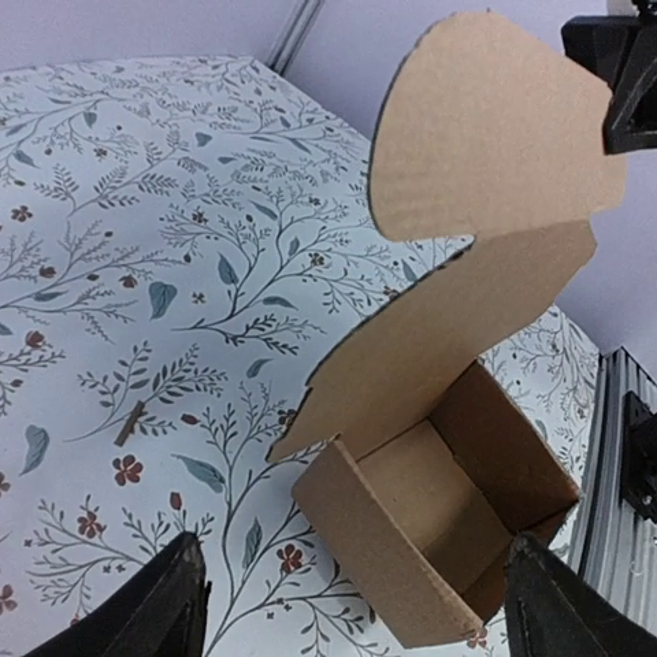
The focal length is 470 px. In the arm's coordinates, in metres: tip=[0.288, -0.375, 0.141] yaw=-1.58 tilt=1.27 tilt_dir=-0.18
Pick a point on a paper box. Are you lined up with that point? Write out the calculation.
Paper box: at (435, 471)
Spot straight below the gripper: (204, 620)
Error right in the picture ≈ 0.128 m
Error up in the picture ≈ 0.108 m
Picture right, in the arm's axes = (cos(yaw), sin(yaw)) = (cos(-1.58), sin(-1.58)) = (-0.009, -1.000)
Picture up, in the arm's axes = (-sin(yaw), cos(yaw)) = (1.000, -0.009)
Move = error right · picture right + error up · picture up = 0.128 · (-0.009, -1.000) + 0.108 · (1.000, -0.009) = (0.107, -0.129) m
Goal = tip + move = (0.288, -0.375) + (0.107, -0.129) = (0.395, -0.504) m
Length of the move = √(0.107² + (-0.129)²) = 0.168 m
Lined up (within 0.02 m)? 0.168 ≥ 0.02, so no
